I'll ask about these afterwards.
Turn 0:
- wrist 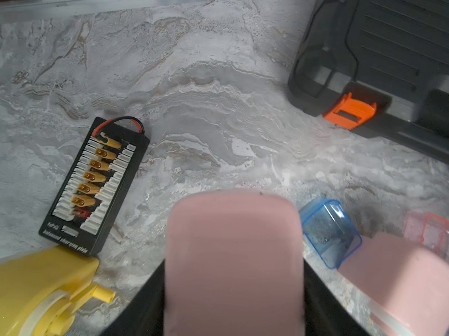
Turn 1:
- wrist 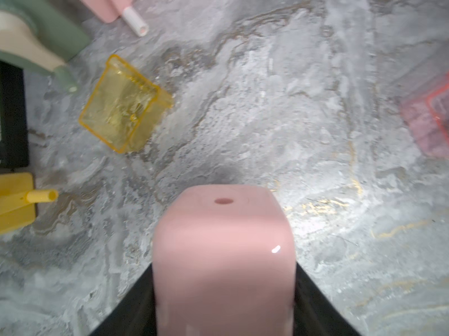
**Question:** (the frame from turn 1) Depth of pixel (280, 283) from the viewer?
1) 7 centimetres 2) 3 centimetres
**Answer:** 1)

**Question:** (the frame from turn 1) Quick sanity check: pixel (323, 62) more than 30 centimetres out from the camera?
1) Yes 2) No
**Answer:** 2)

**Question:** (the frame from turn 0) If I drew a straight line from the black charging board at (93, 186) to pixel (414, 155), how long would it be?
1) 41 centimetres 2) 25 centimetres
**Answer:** 1)

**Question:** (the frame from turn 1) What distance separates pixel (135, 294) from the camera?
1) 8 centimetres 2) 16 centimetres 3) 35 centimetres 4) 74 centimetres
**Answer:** 1)

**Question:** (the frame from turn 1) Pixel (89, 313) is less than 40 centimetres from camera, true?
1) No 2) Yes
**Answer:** 2)

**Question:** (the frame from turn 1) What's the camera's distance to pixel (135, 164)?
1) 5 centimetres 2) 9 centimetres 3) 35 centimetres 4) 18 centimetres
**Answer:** 4)

